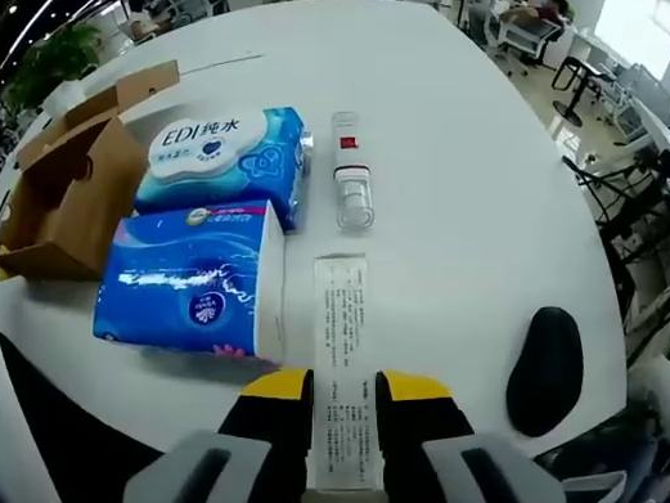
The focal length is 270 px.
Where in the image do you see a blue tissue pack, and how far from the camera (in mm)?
(196, 279), 134 mm

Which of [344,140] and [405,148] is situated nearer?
[344,140]

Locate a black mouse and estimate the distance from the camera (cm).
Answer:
[545, 369], 13.9 cm

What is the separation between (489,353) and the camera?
167mm

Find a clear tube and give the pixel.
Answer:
(349, 171)

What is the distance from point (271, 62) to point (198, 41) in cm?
37.9

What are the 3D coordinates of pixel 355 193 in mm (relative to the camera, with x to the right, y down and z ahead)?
(15, -42, 194)

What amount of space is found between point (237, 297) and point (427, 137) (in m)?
0.250

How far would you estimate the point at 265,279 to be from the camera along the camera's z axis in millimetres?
146

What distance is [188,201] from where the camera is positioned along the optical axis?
17.6cm

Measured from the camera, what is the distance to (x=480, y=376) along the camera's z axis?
0.530 feet

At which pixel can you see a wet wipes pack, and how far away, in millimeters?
[224,153], 170 millimeters

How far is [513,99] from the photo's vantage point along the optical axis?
12.48 inches

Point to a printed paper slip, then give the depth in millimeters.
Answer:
(344,362), 111 millimeters

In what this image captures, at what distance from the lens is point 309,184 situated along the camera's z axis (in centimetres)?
23.6

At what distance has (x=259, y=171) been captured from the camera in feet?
0.569

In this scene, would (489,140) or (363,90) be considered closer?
(489,140)

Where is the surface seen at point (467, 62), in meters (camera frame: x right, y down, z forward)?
(0.247, -0.353, 0.371)

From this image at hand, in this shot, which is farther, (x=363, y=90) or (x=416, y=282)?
(x=363, y=90)

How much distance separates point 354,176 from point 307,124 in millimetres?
123

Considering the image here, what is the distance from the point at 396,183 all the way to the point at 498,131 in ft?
0.592

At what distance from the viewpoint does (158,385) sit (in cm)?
16.5
